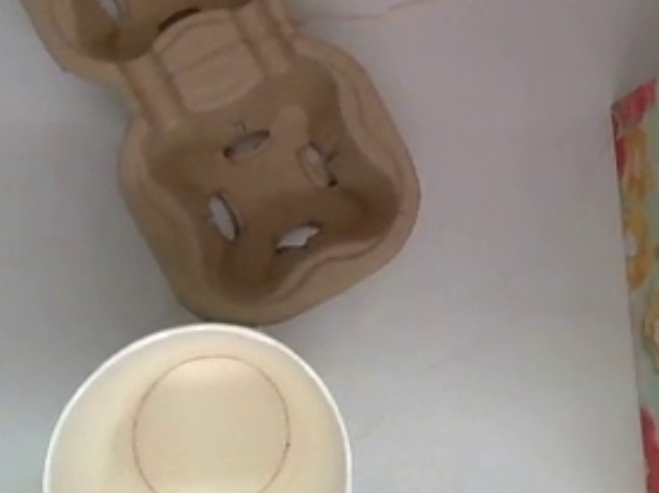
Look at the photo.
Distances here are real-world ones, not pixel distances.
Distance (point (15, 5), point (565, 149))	10.2 inches
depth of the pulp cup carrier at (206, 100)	14.5 inches
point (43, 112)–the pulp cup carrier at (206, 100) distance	3.4 inches
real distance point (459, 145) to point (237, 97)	4.4 inches
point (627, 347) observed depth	16.8 inches
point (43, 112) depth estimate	16.2 inches
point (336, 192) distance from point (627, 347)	6.0 inches
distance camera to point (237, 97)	14.6 inches
